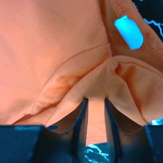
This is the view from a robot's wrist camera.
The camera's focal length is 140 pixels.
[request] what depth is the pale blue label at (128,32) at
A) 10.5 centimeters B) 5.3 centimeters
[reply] A
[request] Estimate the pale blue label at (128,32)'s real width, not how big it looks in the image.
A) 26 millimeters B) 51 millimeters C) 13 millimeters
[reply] C
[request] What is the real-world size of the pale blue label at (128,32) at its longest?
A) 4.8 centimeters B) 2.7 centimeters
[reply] B
